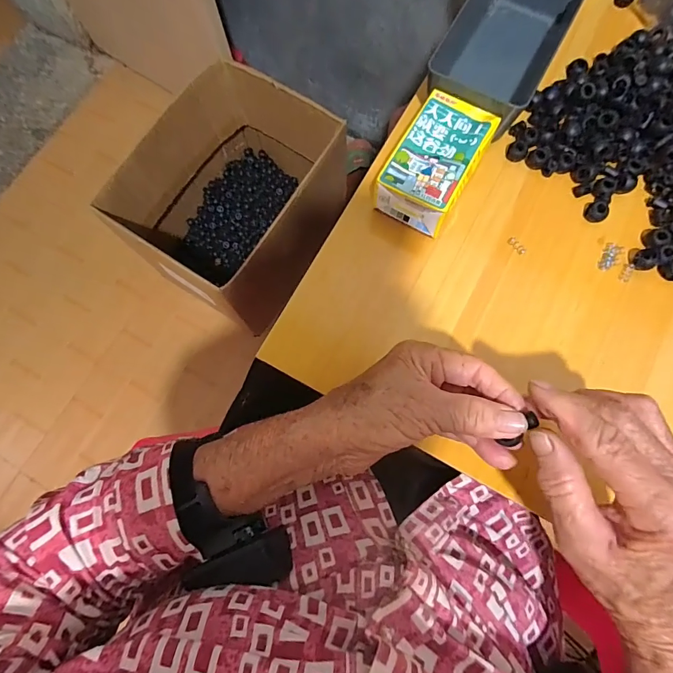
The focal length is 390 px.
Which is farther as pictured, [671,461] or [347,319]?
[347,319]

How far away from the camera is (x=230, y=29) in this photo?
2.978 ft

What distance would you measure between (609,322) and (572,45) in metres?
0.292

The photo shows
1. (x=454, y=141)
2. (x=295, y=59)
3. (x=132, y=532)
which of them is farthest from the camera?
(x=295, y=59)

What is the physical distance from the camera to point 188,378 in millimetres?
834

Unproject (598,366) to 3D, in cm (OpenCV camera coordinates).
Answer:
(21.3, 2.4, 32.1)

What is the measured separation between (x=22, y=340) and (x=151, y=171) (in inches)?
19.73

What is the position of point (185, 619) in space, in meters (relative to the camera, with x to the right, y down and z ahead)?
(-0.081, 0.152, 0.212)

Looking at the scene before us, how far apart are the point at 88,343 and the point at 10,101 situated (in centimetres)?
76.8

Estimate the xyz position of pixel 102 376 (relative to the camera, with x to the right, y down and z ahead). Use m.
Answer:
(-0.503, 0.086, 0.848)

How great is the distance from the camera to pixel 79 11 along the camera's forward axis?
3.310ft

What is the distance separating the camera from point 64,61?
109.9cm

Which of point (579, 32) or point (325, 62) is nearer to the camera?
point (579, 32)

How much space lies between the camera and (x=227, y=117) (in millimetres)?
792

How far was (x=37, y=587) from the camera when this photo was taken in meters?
0.217

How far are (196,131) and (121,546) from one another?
0.743m

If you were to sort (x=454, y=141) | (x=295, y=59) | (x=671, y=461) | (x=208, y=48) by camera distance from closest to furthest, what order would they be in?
(x=671, y=461), (x=454, y=141), (x=208, y=48), (x=295, y=59)

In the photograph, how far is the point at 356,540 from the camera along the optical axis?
26.5 centimetres

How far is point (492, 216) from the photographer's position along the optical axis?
1.159ft

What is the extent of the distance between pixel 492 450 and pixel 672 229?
0.880 feet

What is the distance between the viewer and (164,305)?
900mm

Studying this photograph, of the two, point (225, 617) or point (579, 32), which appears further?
point (579, 32)

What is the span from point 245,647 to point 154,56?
121.4 cm
